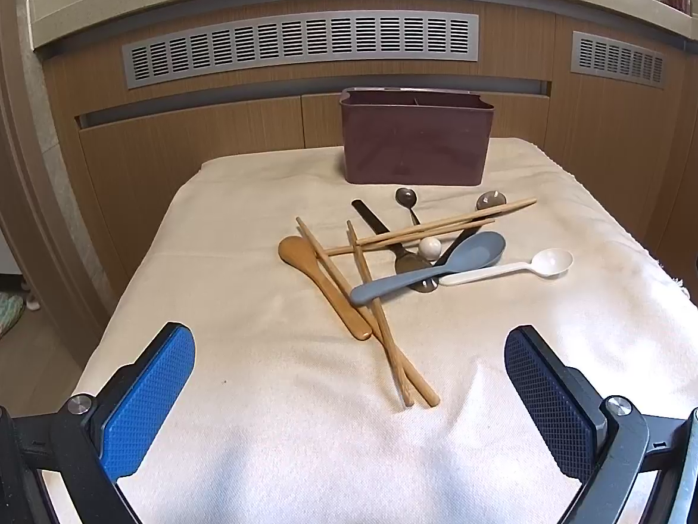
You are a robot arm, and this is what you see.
Left/right direction to push the brown bin located at (x=416, y=139) to the white cloth located at (x=300, y=440): left.
toward the white spoon located at (x=511, y=268), the camera-relative depth direction for the white cloth located at (x=300, y=440): farther
The white spoon located at (x=511, y=268), as compared with the white cloth located at (x=300, y=440), is found further to the right in the image.
Horizontal move in the image needed to bring the wooden spoon located at (x=327, y=288) to the white spoon located at (x=511, y=268): right.
Looking at the image, the brown bin located at (x=416, y=139) is positioned relative to the white spoon located at (x=511, y=268) in this vertical direction: up.
